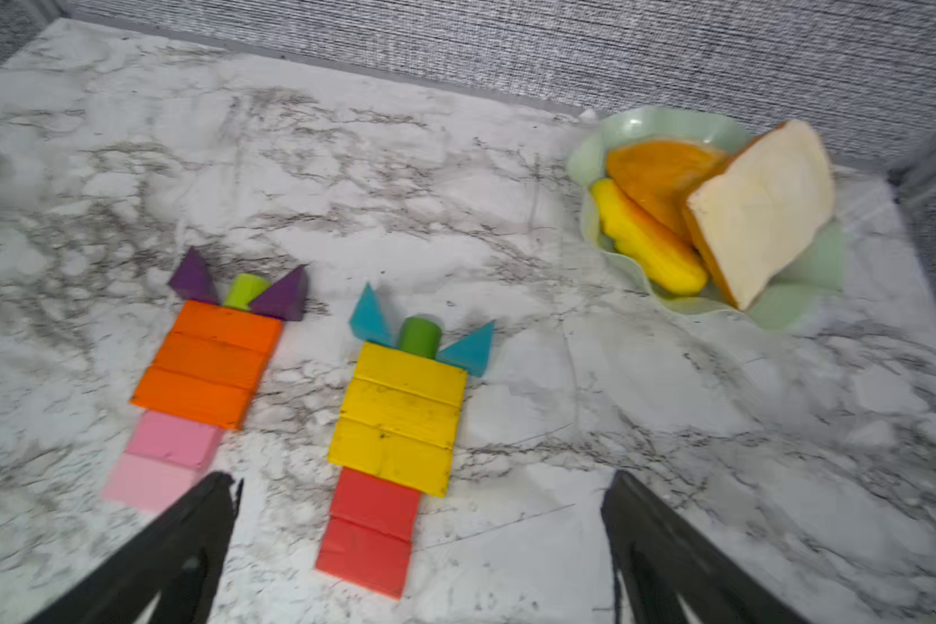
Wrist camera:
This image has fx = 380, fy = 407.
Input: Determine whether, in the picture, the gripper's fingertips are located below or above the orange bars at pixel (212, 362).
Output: Below
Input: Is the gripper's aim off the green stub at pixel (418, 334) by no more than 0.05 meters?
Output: No
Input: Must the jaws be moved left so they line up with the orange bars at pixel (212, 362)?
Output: Yes
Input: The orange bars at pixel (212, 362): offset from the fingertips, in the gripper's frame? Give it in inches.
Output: Left 7.0 inches, down 4.4 inches, forward 7.7 inches
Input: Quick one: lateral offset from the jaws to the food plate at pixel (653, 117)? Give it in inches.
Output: Right 9.3 inches
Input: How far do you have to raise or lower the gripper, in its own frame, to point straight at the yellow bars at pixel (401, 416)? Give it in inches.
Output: Down 5.3 inches
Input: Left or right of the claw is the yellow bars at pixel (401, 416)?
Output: Left
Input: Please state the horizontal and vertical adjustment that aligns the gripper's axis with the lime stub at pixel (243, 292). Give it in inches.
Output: Left 6.6 inches, down 3.0 inches
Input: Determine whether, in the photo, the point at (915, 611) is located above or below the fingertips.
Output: Below
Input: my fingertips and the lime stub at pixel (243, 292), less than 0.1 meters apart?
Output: No
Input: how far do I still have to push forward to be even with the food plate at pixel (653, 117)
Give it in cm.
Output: 36.5 centimeters
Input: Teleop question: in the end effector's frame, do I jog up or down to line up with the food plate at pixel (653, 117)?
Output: Up
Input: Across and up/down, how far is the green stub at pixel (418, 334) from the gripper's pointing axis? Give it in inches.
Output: Left 0.2 inches, down 3.9 inches
